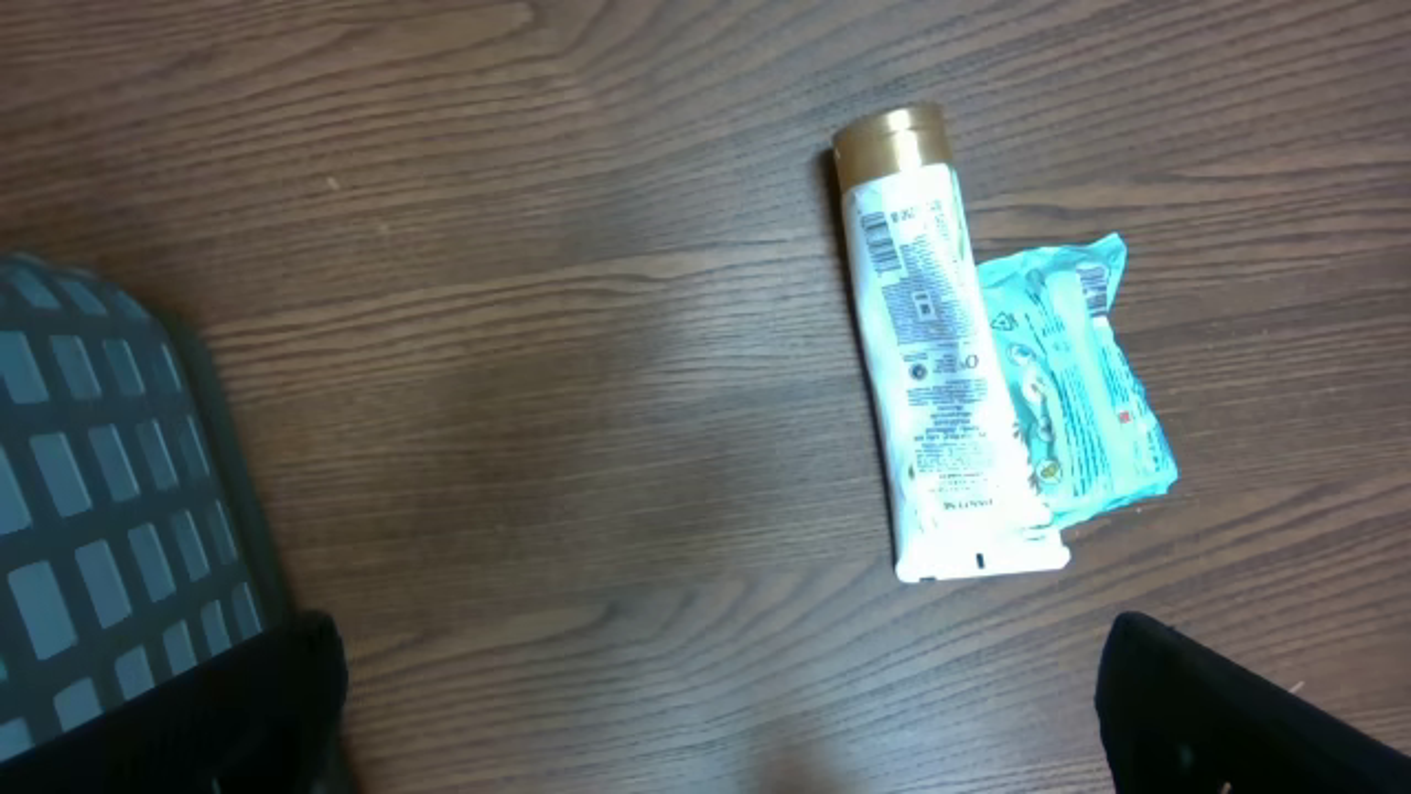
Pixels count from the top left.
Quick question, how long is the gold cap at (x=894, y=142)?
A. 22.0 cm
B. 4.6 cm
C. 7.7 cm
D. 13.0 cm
B.
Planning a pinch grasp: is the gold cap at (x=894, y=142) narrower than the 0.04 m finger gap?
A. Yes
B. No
A.
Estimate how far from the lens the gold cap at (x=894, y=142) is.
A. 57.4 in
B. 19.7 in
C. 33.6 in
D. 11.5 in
D.
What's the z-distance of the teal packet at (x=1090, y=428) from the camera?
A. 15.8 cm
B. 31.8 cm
B.
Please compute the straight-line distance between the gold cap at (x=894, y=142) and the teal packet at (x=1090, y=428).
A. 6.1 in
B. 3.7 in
A.
